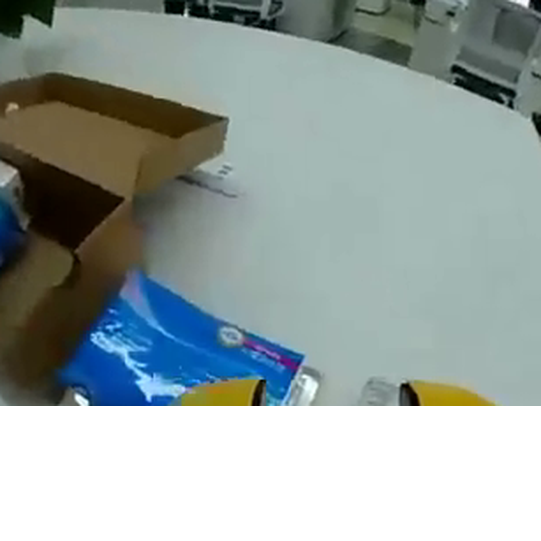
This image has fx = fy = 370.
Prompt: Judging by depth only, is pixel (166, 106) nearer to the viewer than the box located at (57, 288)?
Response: No

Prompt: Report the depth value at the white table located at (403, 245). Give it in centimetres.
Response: 38.1

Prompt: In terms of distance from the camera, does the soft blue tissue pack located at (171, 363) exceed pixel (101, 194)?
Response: No

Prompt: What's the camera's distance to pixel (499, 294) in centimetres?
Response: 33.6

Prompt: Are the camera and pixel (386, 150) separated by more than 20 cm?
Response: Yes

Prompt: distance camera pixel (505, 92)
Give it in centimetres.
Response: 175.6

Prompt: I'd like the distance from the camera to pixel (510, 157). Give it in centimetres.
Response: 56.7

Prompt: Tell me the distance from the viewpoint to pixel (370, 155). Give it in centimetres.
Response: 50.4

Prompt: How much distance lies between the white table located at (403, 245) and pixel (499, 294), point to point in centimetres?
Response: 12.3

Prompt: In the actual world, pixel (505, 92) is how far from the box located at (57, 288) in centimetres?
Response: 223.8

